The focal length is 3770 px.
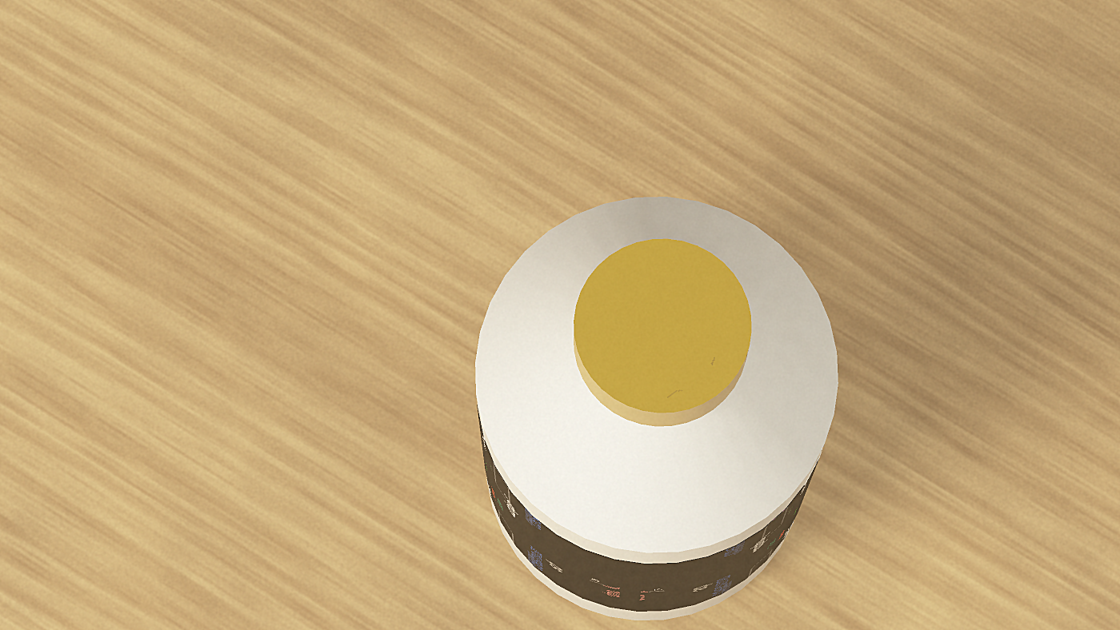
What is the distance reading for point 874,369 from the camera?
0.775 metres

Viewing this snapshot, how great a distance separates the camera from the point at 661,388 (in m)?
0.633

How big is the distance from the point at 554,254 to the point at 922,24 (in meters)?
0.148

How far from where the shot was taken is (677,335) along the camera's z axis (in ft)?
2.082

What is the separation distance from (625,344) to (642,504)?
39 millimetres

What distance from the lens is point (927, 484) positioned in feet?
2.526

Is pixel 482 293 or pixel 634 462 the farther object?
pixel 482 293

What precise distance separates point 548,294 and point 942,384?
0.137 meters

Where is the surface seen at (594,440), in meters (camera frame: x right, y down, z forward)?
(0.006, 0.022, 0.655)

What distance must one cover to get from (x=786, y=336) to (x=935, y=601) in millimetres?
120

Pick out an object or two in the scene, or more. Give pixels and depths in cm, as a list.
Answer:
- bottle (653, 404): 63.2 cm

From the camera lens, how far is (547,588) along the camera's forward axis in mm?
766

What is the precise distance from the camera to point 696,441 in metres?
0.652

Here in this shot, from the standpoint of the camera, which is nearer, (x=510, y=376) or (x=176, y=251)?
(x=510, y=376)

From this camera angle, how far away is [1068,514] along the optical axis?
0.769m

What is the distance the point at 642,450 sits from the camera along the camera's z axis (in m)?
0.653

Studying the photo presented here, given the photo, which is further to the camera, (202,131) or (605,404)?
(202,131)

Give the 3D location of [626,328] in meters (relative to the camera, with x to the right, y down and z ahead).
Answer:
(0.011, 0.002, 0.635)
